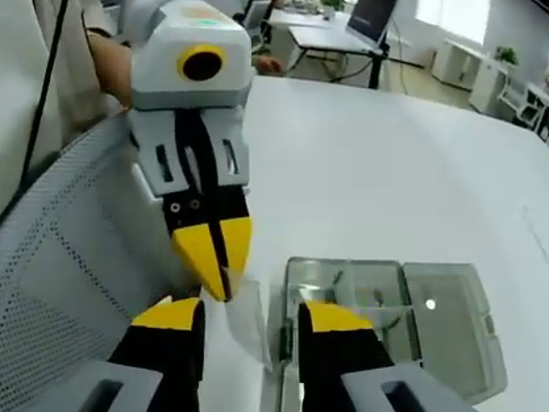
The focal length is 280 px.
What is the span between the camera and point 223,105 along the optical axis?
18.3cm

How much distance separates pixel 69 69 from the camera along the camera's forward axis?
6.48 inches

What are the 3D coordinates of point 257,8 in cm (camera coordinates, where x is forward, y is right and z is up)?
(201.6, -12.1, 174.1)

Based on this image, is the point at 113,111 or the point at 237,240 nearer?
the point at 237,240

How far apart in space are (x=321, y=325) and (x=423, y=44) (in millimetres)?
5230

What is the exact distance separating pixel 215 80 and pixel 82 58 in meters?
0.141

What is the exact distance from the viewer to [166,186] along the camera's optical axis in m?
0.152

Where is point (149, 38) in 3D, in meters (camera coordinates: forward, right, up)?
(0.118, -0.066, 0.088)

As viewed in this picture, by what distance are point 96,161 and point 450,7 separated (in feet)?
17.999

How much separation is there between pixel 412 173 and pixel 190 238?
1.393 ft

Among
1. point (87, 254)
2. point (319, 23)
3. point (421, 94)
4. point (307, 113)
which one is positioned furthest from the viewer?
point (421, 94)

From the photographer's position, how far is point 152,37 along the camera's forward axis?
0.116 m

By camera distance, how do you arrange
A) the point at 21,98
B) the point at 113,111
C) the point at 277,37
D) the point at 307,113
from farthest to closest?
the point at 277,37, the point at 307,113, the point at 113,111, the point at 21,98

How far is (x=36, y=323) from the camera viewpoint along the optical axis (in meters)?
0.126

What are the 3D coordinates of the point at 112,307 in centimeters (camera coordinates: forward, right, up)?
(20.2, -13.8, -9.2)

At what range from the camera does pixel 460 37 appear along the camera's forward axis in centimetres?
344.7

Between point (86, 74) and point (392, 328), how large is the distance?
1.221 ft

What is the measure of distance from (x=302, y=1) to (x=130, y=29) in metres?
3.611

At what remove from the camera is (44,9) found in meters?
0.114

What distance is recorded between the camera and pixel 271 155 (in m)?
0.448

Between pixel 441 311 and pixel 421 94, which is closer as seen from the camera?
pixel 441 311

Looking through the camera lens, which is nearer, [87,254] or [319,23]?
[87,254]

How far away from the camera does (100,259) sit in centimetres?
20.6
